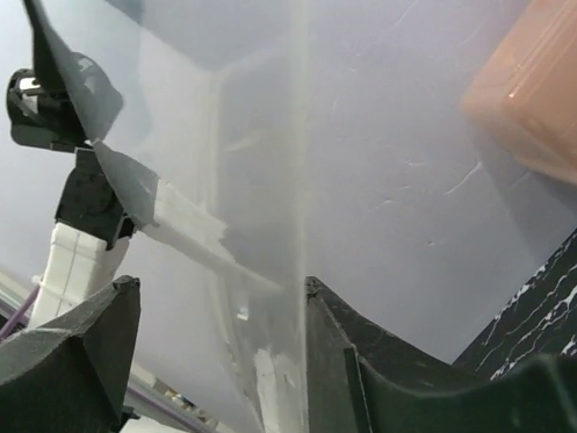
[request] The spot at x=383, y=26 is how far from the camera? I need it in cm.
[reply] 64.4 centimeters
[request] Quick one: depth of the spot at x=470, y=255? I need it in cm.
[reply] 69.8 centimeters
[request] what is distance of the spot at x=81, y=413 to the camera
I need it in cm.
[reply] 8.6 centimeters
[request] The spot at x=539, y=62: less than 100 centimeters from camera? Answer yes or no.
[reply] yes
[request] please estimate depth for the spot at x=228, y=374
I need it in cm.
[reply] 79.0 centimeters
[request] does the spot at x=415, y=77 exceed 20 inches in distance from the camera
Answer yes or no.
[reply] yes
